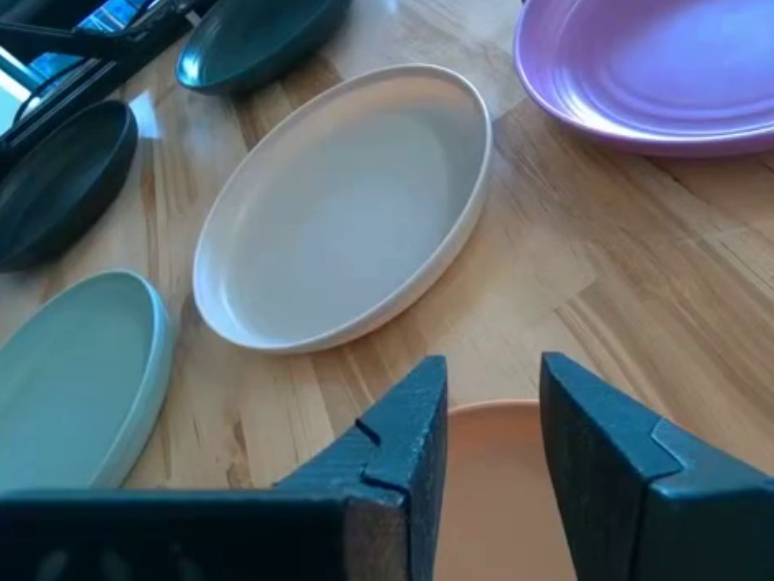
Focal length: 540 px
How far back from the lens is the beige plate at pixel (x=504, y=545)? Measure in cm. Tell me briefly.

17.5 cm or so.

Is the gripper going to be short of the purple plate at pixel (x=684, y=70) even after moving 30 cm in the direction it points?

no

Does the purple plate at pixel (x=684, y=70) appear on the left or right relative to the tool tip? Tell me briefly.

I'd say right.

how much to nudge the hand left or right for the beige plate at pixel (x=504, y=545)
Measure in cm. Tell me briefly.

0.9 cm to the right, approximately.

